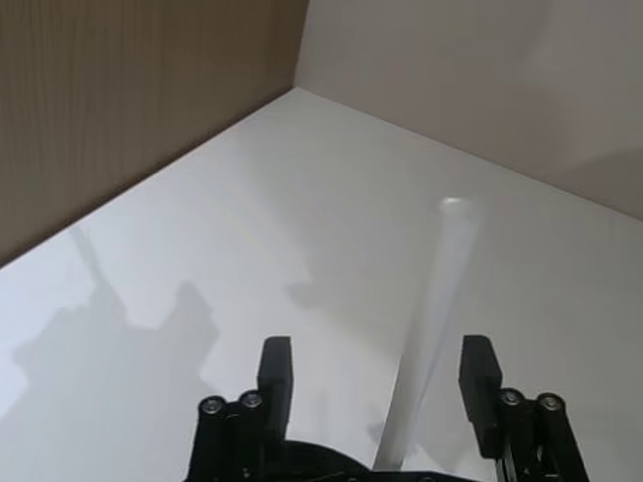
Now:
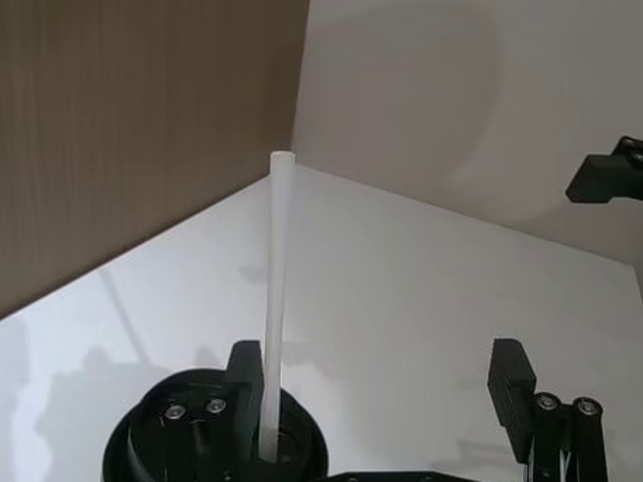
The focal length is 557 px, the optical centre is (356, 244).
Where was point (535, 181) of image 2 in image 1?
[572, 129]
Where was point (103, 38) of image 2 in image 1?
out of view
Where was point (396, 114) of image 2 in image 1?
[422, 42]
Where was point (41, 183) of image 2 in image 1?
[4, 124]
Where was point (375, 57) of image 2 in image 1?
out of view
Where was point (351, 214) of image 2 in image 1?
[367, 158]
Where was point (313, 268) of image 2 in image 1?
[331, 226]
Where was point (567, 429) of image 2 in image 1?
on the gripper
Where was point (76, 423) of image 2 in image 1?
[64, 443]
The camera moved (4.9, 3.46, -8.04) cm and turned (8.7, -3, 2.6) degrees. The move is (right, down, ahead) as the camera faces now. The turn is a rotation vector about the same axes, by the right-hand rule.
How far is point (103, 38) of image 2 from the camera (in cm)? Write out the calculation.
Same point in image 1: out of view, so can't triangulate
Estimated depth ≈ 42.2 cm
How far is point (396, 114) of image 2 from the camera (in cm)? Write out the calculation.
Same point in image 1: (422, 42)
Lens distortion: small
Without the rotation = (422, 42) rotated by (-8.7, 3, -2.6) degrees = (441, 129)
Disparity in x = 441 - 396 = 45 px
Pixels from centre = 441 - 356 = 85 px
Depth = (focal length * move right - pixels from centre * move ahead) / disparity = (557 * 4.9 - 85 * (-8.04)) / 45 = (2729.3 - (-683.4)) / 45 = 3412.7 / 45 = 75.8 cm
